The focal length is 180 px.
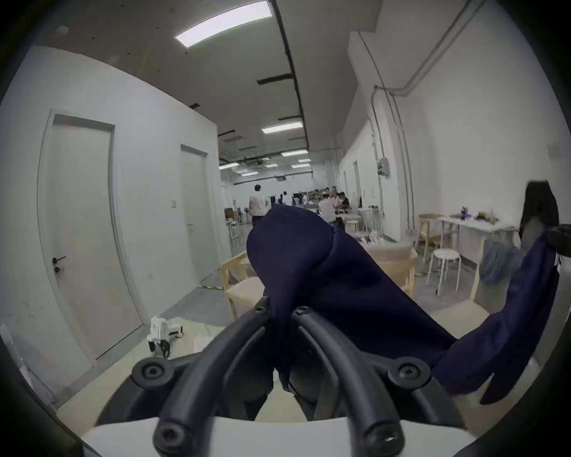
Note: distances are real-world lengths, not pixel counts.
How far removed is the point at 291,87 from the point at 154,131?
5440mm

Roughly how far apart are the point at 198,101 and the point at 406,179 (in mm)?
6779

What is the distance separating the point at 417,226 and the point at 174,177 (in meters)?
3.888

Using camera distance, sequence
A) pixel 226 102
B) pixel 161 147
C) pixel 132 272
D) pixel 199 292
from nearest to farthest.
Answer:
pixel 132 272 → pixel 161 147 → pixel 199 292 → pixel 226 102

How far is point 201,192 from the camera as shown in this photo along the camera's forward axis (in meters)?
2.906

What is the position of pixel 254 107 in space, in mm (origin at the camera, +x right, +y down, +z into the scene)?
(-1250, -4959, 6151)

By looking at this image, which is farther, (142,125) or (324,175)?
(324,175)

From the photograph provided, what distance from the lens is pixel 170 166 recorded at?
2.069 m

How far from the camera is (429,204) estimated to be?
8.937ft

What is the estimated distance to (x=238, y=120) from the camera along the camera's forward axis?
6.973 metres

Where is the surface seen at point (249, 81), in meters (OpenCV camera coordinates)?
(-1.138, -4.745, 4.347)

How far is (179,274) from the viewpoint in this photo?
2.169 m

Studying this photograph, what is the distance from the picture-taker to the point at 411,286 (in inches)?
41.38

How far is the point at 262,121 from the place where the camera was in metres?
7.550

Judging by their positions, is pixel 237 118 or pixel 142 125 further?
pixel 237 118

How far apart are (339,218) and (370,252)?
4.056 metres

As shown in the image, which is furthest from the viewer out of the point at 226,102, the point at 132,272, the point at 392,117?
the point at 226,102

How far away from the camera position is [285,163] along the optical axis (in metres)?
7.508

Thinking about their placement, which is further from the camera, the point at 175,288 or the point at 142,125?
the point at 175,288

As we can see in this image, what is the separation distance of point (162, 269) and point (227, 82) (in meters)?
5.672

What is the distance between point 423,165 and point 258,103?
244.22 inches

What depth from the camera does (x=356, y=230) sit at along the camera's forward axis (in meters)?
4.482

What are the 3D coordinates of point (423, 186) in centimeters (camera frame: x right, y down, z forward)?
(270.0, -81.8, 273.1)
